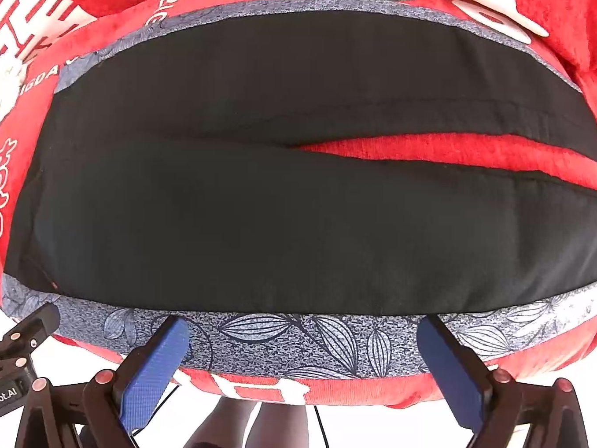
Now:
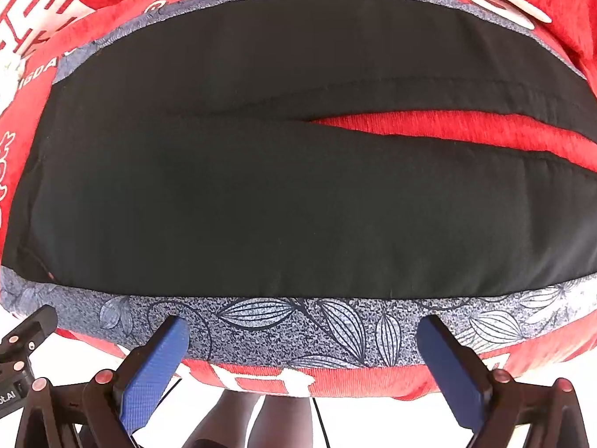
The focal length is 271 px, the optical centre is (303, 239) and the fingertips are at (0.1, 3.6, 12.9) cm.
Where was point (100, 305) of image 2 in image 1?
[105, 317]
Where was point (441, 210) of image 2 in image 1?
[430, 232]
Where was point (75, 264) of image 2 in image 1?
[77, 273]
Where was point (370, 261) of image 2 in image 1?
[361, 281]
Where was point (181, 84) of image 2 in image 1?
[180, 103]
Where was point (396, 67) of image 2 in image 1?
[390, 89]
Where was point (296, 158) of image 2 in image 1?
[291, 183]
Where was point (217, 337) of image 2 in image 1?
[218, 349]
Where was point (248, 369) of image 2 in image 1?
[247, 379]
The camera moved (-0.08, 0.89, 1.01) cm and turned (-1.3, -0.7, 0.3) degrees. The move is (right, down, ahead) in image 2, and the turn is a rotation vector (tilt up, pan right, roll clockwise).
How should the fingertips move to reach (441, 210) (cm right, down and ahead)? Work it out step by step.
Match in image 1: (430, 232)
Lens distortion: too large to triangulate
Depth by eye ≈ 14.5 cm
Right of the camera ≈ 8.2 cm
Down from the camera ≈ -1.7 cm
Offset = (right, down, depth) − fingertips = (8.2, -1.7, 14.5) − (0.1, 3.6, 12.9) = (8.1, -5.3, 1.6) cm
Between the fingers? no
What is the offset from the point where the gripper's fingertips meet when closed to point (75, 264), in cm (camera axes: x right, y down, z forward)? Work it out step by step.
Match in image 1: (77, 273)
Lens distortion: too large to triangulate
Depth by eye ≈ 16.8 cm
Right of the camera ≈ -19.3 cm
Down from the camera ≈ 2.2 cm
Offset = (right, down, depth) − fingertips = (-19.3, 2.2, 16.8) − (0.1, 3.6, 12.9) = (-19.4, -1.4, 3.9) cm
Between the fingers? no
